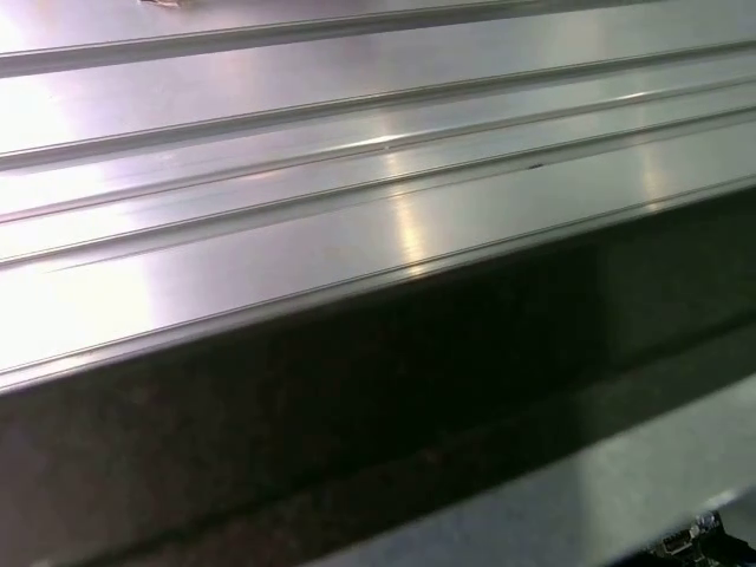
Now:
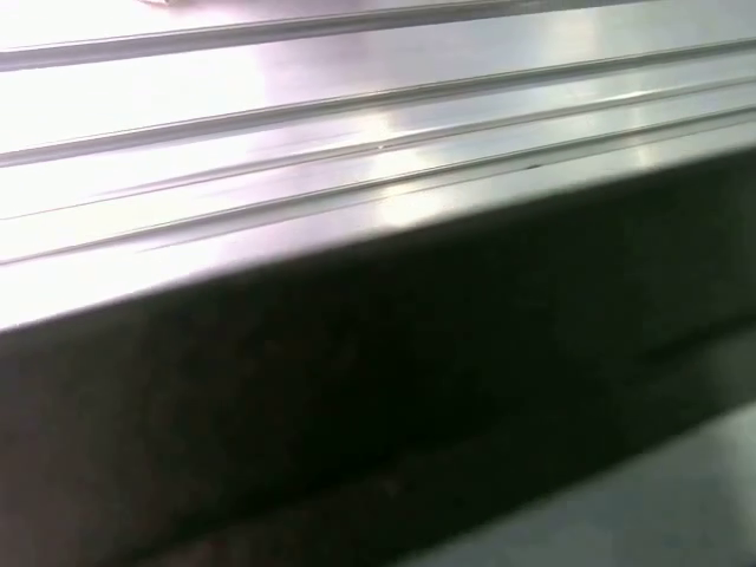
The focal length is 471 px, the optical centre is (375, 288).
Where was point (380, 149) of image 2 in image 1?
[387, 149]
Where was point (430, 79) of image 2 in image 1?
[436, 80]
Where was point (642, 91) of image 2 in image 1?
[645, 91]
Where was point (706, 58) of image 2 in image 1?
[709, 58]
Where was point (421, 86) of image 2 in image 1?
[426, 87]
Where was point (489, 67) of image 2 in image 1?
[494, 68]
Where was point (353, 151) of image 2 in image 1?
[360, 152]
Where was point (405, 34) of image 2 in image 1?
[411, 36]
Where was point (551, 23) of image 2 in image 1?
[554, 24]
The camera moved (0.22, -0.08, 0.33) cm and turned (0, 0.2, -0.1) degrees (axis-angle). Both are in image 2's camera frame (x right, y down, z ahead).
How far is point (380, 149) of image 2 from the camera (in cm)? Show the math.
Match in image 1: (387, 149)
Lens distortion: small
Corrected for the turn = (387, 149) rotated by (0, -0.2, 0.1) degrees = (386, 149)
Parallax in x = 386 - 380 = 6 px, too small to triangulate
Depth ≈ 20.1 cm
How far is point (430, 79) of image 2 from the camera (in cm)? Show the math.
Match in image 1: (436, 80)
Lens distortion: small
Corrected for the turn = (436, 80) rotated by (0, -0.2, 0.1) degrees = (435, 80)
Parallax in x = 435 - 430 = 5 px, too small to triangulate
Depth ≈ 21.3 cm
